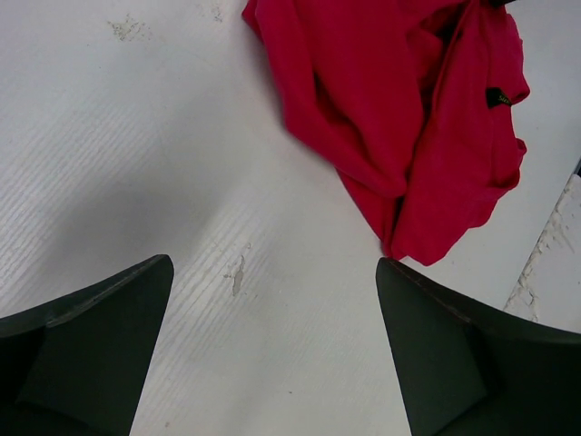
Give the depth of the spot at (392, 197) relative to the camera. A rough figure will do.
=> 288 millimeters
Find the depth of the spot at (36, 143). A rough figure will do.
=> 191 millimeters
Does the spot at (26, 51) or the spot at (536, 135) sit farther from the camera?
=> The spot at (536, 135)
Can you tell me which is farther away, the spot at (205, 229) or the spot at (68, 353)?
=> The spot at (205, 229)
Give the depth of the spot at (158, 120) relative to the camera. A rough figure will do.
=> 217 millimeters
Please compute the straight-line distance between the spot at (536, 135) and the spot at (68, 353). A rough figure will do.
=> 474 millimeters
